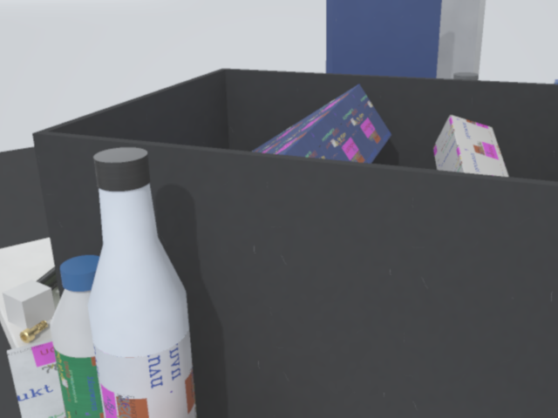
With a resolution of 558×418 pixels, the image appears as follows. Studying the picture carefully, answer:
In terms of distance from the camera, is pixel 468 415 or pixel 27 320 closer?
pixel 468 415

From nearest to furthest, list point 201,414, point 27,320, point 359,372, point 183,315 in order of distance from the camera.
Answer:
point 183,315 → point 359,372 → point 201,414 → point 27,320

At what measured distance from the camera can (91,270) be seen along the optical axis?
1.397 feet

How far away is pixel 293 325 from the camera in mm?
425

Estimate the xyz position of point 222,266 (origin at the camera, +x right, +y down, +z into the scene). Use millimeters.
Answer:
(-38, 40, 430)

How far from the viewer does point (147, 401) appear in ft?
1.270

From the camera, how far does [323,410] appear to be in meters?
0.441

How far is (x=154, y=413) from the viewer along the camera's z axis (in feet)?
1.284

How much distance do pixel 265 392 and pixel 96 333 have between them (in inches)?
5.45

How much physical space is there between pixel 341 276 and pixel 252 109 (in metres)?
0.352

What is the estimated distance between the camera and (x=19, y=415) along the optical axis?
74.35 inches

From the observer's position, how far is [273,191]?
395mm

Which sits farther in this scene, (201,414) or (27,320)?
(27,320)

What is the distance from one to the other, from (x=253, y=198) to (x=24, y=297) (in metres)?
0.326

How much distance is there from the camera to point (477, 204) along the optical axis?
348mm

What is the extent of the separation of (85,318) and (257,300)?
0.116 meters

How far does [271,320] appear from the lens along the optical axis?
1.413 ft

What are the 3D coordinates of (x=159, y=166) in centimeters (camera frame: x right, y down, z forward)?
(-8.0, -2.8, 42.1)

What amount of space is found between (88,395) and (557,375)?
1.003ft

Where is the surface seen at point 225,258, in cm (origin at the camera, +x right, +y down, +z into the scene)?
(-3.6, 3.3, 42.7)

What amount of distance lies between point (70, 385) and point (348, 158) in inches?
10.77

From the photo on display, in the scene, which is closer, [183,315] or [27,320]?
[183,315]

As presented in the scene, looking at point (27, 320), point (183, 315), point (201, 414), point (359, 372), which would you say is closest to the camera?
point (183, 315)
